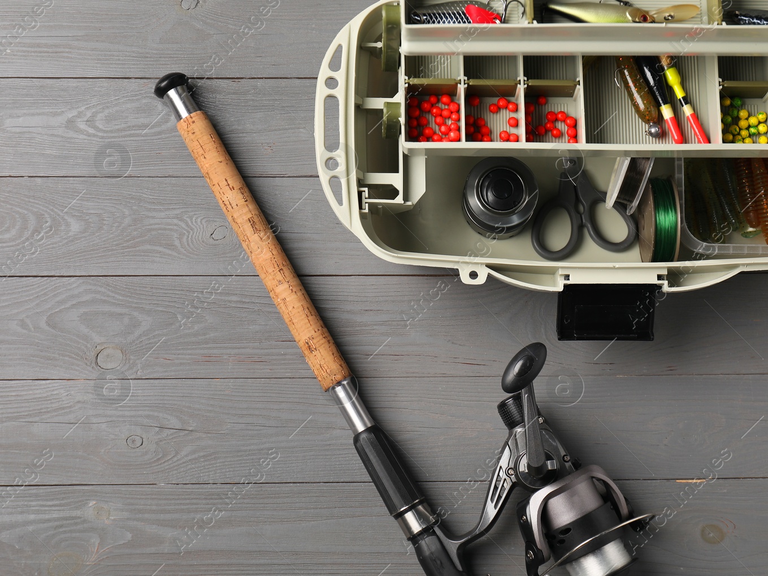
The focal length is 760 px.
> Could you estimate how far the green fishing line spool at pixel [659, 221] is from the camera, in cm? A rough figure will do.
52 centimeters.
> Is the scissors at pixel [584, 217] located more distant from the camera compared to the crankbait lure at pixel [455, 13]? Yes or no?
Yes.
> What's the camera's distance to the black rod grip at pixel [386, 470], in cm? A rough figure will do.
55 centimeters.
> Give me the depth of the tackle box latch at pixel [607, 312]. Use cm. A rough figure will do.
53 centimeters.
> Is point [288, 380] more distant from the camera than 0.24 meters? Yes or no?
Yes.
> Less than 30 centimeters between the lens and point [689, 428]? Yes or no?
No.
